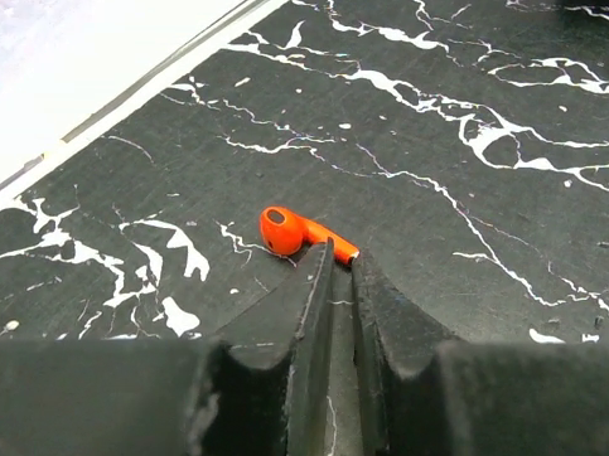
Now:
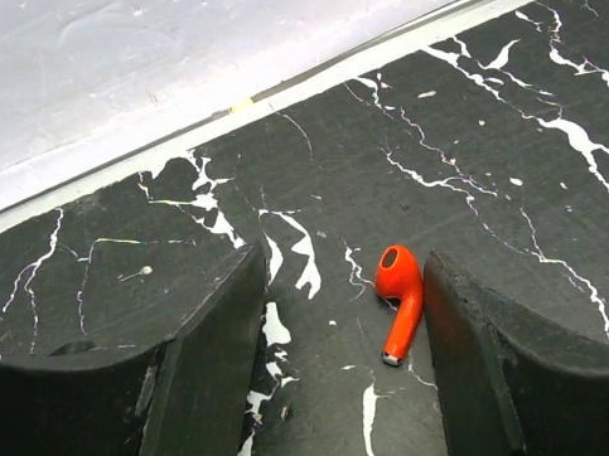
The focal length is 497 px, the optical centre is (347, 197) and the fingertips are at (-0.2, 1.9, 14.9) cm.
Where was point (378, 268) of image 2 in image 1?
[267, 228]
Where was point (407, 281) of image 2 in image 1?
[298, 228]
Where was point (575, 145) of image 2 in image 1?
[379, 86]
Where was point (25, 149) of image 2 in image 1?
out of view
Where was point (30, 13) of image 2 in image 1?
out of view
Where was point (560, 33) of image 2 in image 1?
[335, 8]
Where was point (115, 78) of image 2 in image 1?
out of view
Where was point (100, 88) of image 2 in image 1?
out of view
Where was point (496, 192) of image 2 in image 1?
[332, 138]
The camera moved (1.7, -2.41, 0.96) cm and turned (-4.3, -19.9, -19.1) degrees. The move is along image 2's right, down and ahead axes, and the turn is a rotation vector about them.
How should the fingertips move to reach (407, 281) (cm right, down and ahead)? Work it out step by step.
Same point in image 1: (298, 228)
Lens distortion: small
Without the rotation = (298, 228) rotated by (4.3, 19.9, 19.1) degrees = (469, 202)
Disparity in y = 202 − 281 = -79 px
Pixels from centre = 202 − 197 = 5 px
Depth = (focal length × move down − pixels from centre × move ahead) ÷ disparity = (497 × (-2.41) − 5 × 0.96) ÷ (-79) = (-1197.77 − 4.8) ÷ (-79) = -1202.57 ÷ (-79) = 15.2 cm
Right of the camera = (x − centre x) × depth ÷ focal length = (407 − 347) × 15.2 ÷ 497 = 1.8 cm
Down from the camera = (y − centre y) × depth ÷ focal length = (281 − 197) × 15.2 ÷ 497 = 2.6 cm
Offset = (right, down, depth) − fingertips = (1.8, 2.6, 15.2) − (-0.2, 1.9, 14.9) = (2.0, 0.7, 0.3) cm
Is that point where the fingertips would close? maybe
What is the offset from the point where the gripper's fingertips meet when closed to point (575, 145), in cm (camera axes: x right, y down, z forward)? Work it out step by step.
Same point in image 1: (379, 86)
Lens distortion: small
Without the rotation = (379, 86) rotated by (4.3, 19.9, 19.1) degrees = (611, 83)
Disparity in y = 83 − 145 = -62 px
Pixels from centre = 83 − 197 = -114 px
Depth = (focal length × move down − pixels from centre × move ahead) ÷ disparity = (497 × (-2.41) − (-114) × 0.96) ÷ (-62) = (-1197.77 − (-109.44)) ÷ (-62) = -1088.33 ÷ (-62) = 17.6 cm
Right of the camera = (x − centre x) × depth ÷ focal length = (575 − 347) × 17.6 ÷ 497 = 8.1 cm
Down from the camera = (y − centre y) × depth ÷ focal length = (145 − 197) × 17.6 ÷ 497 = -1.8 cm
Offset = (right, down, depth) − fingertips = (8.1, -1.8, 17.6) − (-0.2, 1.9, 14.9) = (8.3, -3.7, 2.7) cm
Is that point where the fingertips would close? no
